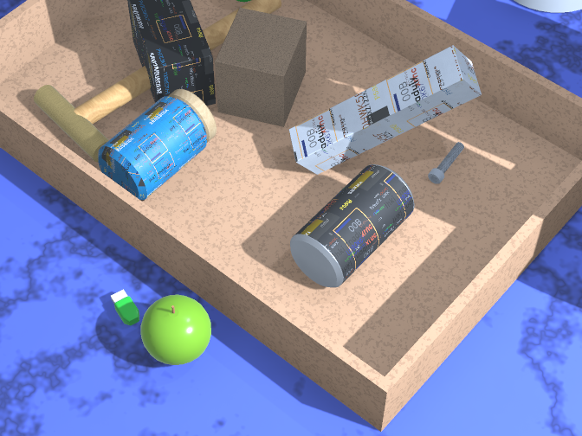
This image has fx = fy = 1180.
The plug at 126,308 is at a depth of 1131 mm.
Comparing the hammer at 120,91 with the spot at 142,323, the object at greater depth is the hammer at 120,91.
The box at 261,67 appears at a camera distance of 1227 mm.
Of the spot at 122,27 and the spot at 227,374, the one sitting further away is the spot at 122,27.
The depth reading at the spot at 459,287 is 1162 mm.
